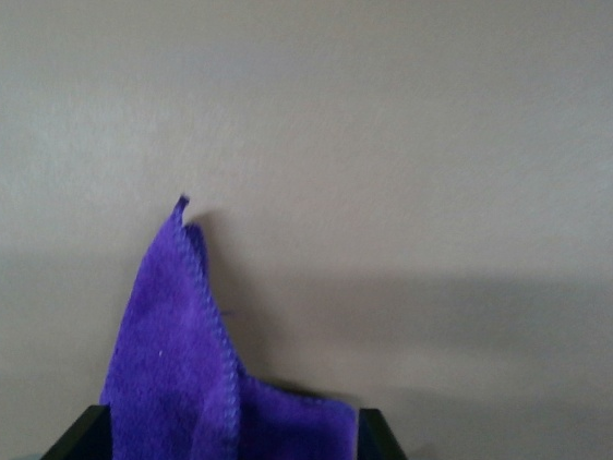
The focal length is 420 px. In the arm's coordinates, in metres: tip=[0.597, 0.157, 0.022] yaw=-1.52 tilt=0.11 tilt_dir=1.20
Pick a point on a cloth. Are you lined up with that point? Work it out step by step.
Cloth: at (216, 446)
Spot straight below the gripper: (238, 416)
Error right in the image ~ -0.005 m
Error up in the image ~ -0.003 m
Image right, in the arm's axes = (cos(yaw), sin(yaw)) = (cos(-1.52), sin(-1.52)) = (0.051, -0.999)
Image up, in the arm's axes = (-sin(yaw), cos(yaw)) = (0.999, 0.051)
Move = error right * image right + error up * image up = -0.005 * (0.051, -0.999) + (-0.003) * (0.999, 0.051) = (-0.003, 0.005) m
New position = tip + move = (0.597, 0.157) + (-0.003, 0.005) = (0.594, 0.162) m
Length of the move = sqrt((-0.003)**2 + 0.005**2) = 0.006 m
Lined up (within 0.02 m)? 0.006 < 0.02, so yes
